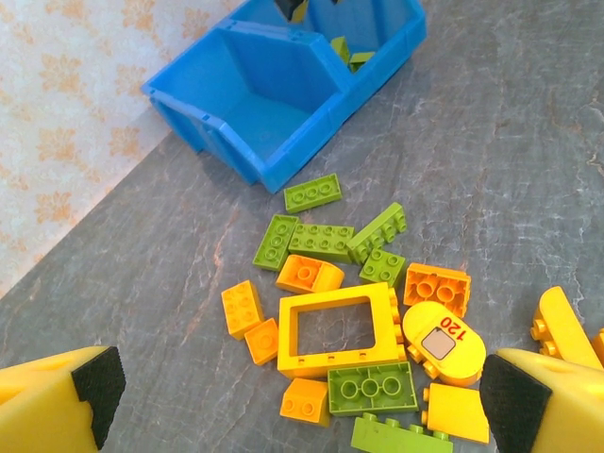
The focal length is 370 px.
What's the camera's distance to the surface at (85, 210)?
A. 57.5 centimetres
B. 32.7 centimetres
A.
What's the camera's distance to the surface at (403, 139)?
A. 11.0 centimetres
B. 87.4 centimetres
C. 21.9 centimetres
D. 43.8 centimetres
D.
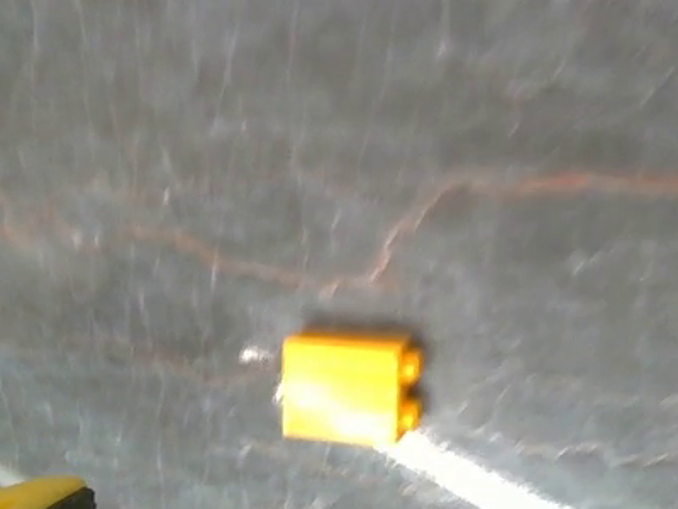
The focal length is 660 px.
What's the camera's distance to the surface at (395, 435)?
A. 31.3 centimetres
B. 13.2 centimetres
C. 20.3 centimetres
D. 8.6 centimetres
C.
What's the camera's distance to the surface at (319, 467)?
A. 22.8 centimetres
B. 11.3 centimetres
A.
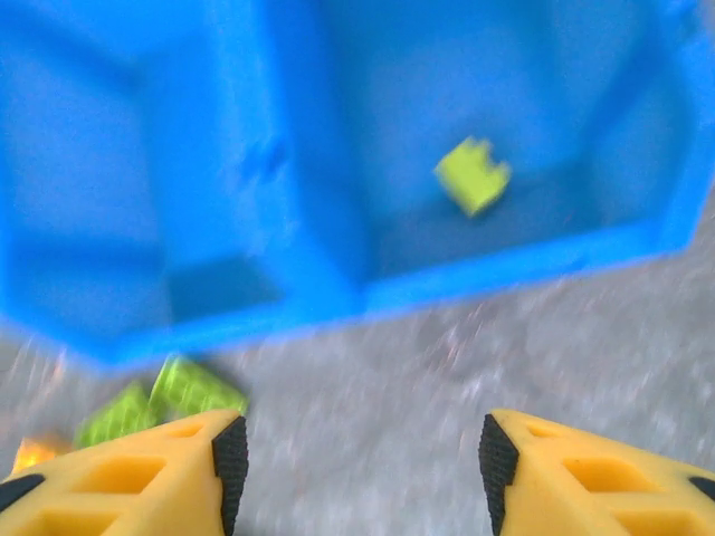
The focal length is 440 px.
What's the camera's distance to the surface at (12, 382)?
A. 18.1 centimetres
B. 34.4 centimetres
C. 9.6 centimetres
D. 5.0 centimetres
B.
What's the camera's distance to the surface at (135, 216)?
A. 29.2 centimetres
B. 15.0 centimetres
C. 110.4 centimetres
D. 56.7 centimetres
A.
